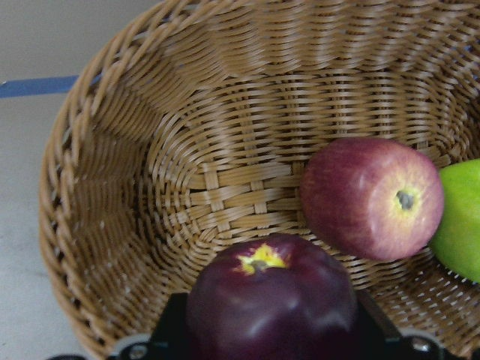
Which direction, left or right, aligns the end effector with the red apple at <371, 196>? Answer: Right.
Which direction, left or right, aligns the end effector with the green apple at <461, 220>? Answer: Right.
How long is a straight line from the fingertips to the maroon apple at <270, 301> (metres)? A rough figure will do. Answer: 0.04 metres.
